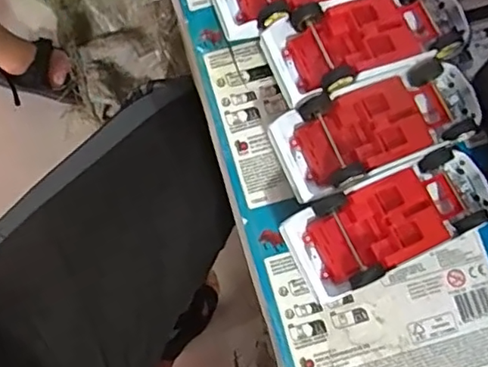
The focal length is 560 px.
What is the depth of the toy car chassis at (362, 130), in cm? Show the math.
Edge pixels: (279, 161), (471, 84)
True size ~ 12.7 cm
Size in pixels = sqrt((471 - 279)**2 + (161 - 84)**2) = 207 px
Depth = focal length * true size / size in pixels = 560 * 12.7 / 207 = 34.4 cm
